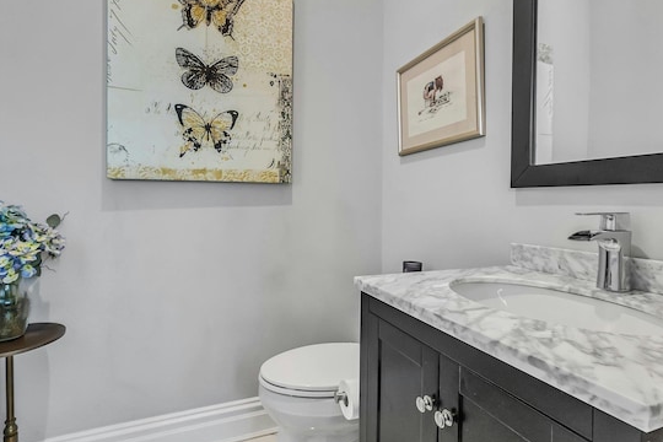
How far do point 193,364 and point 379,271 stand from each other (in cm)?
94

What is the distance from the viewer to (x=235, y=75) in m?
1.55

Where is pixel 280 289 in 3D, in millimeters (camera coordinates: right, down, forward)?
(-230, 303, 1719)

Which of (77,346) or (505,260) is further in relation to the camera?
(77,346)

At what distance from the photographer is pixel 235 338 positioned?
165 cm

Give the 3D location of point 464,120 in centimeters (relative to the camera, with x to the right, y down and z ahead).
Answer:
(46, -35, 133)

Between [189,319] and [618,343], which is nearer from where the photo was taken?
[618,343]

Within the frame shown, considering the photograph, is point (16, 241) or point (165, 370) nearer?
point (16, 241)

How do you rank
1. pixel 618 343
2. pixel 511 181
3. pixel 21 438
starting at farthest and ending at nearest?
pixel 21 438, pixel 511 181, pixel 618 343

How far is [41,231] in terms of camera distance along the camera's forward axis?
1258mm

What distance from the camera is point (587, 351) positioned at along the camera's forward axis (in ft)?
1.63

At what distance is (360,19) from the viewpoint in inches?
71.0

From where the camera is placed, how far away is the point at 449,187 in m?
1.43

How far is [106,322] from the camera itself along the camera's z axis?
1.45 meters

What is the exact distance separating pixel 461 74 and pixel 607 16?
470 mm

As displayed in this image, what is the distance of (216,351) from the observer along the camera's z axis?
162 centimetres

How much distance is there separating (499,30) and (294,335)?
1439 millimetres

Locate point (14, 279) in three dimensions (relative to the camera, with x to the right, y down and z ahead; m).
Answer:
(-0.97, 0.18, 1.15)

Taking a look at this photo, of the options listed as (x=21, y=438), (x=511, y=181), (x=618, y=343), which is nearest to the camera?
(x=618, y=343)

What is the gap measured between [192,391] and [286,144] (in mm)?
1104

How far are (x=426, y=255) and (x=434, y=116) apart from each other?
1.83 feet

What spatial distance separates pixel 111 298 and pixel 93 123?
67 centimetres

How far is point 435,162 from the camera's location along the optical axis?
4.94ft
